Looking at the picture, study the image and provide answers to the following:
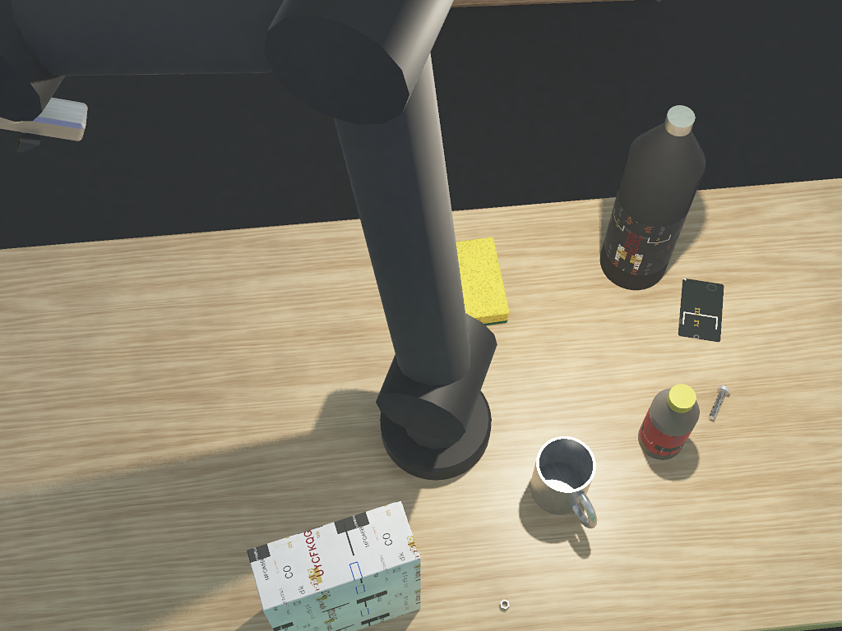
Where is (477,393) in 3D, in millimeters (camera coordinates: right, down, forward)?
(61, 84, 1216)

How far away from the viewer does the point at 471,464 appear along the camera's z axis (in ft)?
4.41

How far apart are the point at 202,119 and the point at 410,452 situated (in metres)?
1.40

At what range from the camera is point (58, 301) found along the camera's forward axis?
1465mm

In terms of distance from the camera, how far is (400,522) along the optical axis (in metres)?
1.11

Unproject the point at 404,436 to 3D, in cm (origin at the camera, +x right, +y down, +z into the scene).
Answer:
(-1.9, 14.4, 134.1)

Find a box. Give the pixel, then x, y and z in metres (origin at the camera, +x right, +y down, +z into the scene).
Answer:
(340,573), at (-0.077, 0.249, 1.086)

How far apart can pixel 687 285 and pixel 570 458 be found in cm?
30.3

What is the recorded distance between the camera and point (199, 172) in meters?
2.44

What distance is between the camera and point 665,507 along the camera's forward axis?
1337 millimetres

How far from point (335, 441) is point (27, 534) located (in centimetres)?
37.5

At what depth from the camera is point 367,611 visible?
120.9 cm

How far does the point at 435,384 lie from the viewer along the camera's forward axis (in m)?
1.17

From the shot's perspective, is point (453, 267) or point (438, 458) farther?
point (438, 458)

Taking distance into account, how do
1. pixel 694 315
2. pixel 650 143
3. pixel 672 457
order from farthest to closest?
1. pixel 694 315
2. pixel 672 457
3. pixel 650 143

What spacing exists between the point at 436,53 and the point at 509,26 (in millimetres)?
190

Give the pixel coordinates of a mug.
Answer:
[565,473]

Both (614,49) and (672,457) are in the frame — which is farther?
(614,49)

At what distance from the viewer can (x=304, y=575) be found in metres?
1.08
